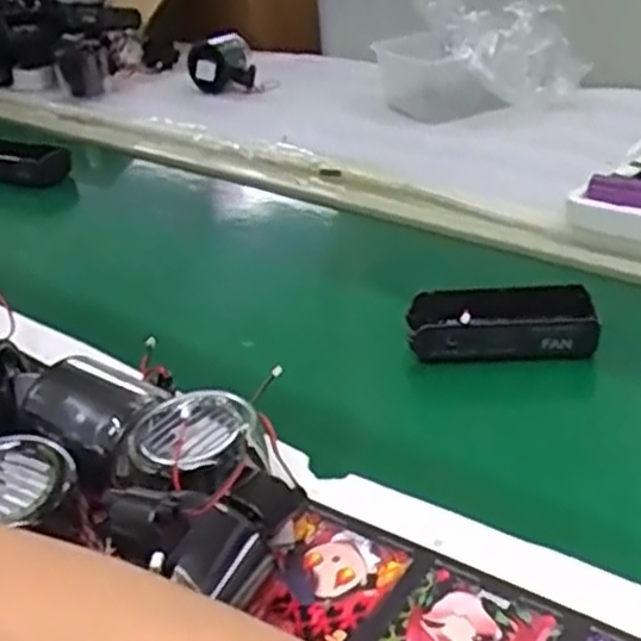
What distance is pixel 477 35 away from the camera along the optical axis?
762mm

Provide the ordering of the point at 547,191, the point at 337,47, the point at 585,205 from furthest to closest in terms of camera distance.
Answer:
the point at 337,47 > the point at 547,191 > the point at 585,205

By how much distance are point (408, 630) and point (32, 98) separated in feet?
2.892

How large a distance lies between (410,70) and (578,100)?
0.161 m

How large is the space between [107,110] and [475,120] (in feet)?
1.440

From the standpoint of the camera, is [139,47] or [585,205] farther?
[139,47]

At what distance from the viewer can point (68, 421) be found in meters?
0.381

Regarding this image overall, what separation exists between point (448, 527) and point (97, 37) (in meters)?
0.794

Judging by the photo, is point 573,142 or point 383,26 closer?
point 573,142

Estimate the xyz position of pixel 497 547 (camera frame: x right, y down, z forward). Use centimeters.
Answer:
(7.4, 9.4, 34.6)

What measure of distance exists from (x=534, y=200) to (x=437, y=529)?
0.449 m

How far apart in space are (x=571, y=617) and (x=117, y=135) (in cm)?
74.3

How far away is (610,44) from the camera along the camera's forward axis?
4.116 ft

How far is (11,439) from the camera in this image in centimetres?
35.3

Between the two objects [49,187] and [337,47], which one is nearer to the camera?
[49,187]

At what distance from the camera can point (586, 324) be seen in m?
0.465

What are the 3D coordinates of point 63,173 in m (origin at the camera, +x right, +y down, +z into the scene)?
(-0.247, -0.142, 0.807)

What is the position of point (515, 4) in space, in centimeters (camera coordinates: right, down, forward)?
(18.1, -29.3, 77.8)

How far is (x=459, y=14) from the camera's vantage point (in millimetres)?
776

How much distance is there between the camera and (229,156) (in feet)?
2.547

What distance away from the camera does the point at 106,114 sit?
97.8 cm

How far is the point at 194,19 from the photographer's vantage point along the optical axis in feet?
3.515

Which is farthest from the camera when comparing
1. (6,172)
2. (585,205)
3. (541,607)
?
(6,172)
